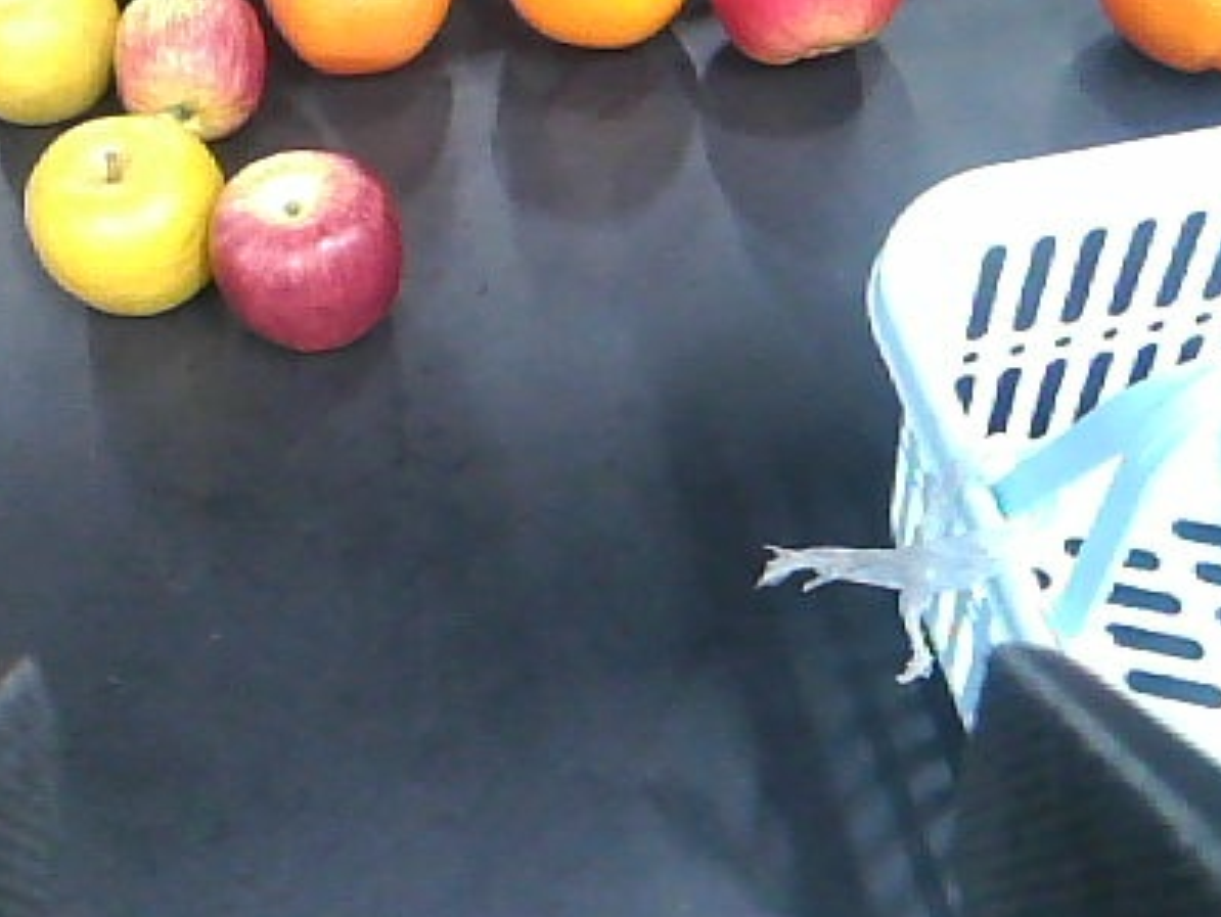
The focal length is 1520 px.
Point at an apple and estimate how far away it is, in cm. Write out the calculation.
Location: (308, 253)
Edges: (306, 151), (306, 351)
Apparent span = 351 - 151 = 200 px
Physical span ≈ 7.9 cm
Depth = focal length * physical span / apparent span = 1520 * 7.9 / 200 = 60.0 cm
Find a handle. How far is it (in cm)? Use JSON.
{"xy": [1133, 430], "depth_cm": 32.6}
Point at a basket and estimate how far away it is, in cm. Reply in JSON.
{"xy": [1213, 369], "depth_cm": 31.2}
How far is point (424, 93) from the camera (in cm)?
72.6
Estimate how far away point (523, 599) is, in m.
0.554
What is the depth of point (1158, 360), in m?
0.523
